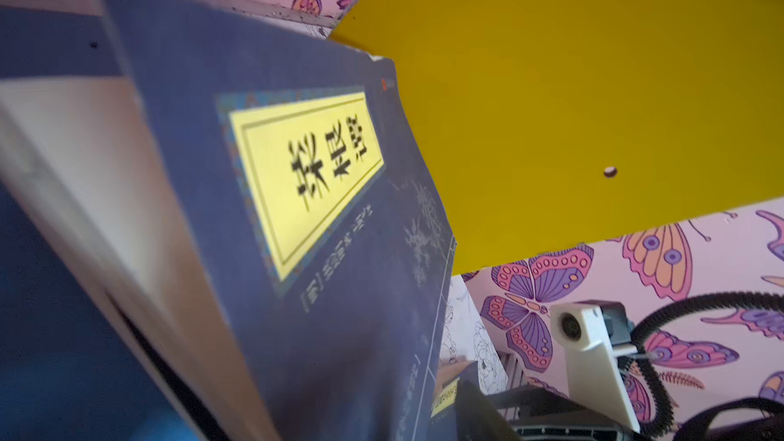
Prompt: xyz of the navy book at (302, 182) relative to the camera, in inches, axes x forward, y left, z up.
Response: (3.2, 0.7, 0.5)

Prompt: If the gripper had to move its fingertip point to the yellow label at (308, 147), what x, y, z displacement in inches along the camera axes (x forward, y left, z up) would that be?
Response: (-0.2, 0.7, 2.9)

